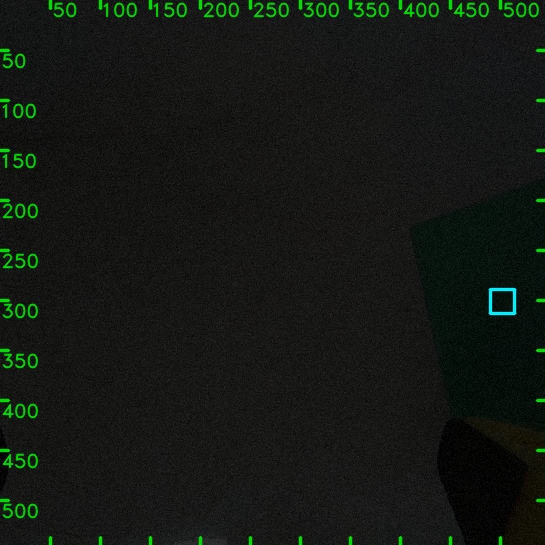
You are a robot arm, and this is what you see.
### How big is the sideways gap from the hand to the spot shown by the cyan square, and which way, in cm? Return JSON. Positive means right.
{"right_cm": 18.2}

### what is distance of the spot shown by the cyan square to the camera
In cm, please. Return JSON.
{"value_cm": 28.2}

